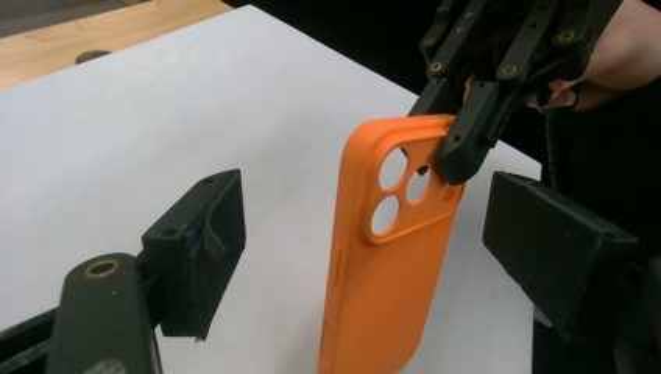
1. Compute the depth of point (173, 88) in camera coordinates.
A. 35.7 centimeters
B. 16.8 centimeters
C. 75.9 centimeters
A.
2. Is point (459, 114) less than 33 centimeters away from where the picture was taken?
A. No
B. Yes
B.
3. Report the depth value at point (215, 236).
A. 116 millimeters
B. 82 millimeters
B.
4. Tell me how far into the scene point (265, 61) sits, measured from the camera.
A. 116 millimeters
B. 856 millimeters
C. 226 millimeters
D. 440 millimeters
D.
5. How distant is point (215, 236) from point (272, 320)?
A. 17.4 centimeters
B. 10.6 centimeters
A.
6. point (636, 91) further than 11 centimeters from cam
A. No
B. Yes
B.
